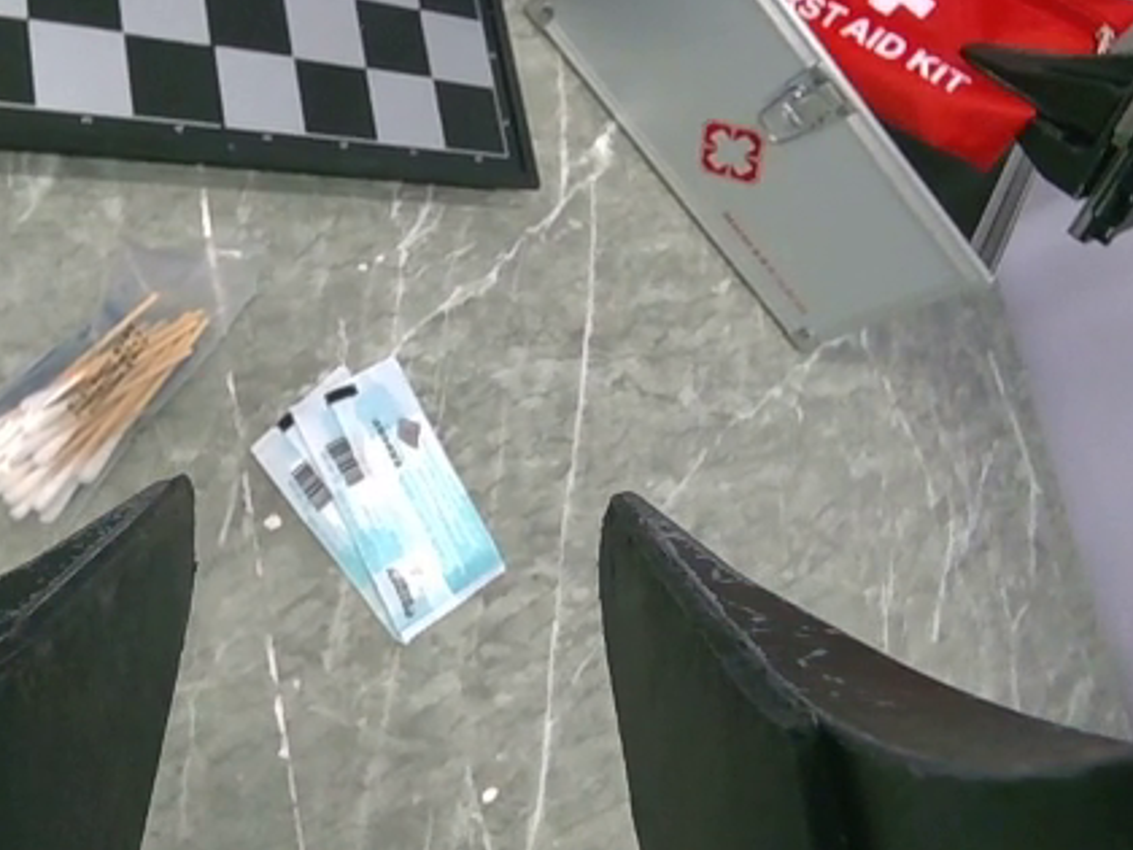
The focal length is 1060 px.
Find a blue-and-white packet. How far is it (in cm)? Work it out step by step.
Pixel: (422, 538)
Edge pixels: (342, 385), (455, 609)
Apparent size = sqrt((455 - 342)**2 + (609 - 385)**2) = 251 px
Actual size ~ 10.3 cm
Depth = focal length * actual size / apparent size = 1060 * 10.3 / 251 = 43.5 cm
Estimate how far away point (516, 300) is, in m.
0.50
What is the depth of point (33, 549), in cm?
35.9
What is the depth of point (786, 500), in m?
0.57
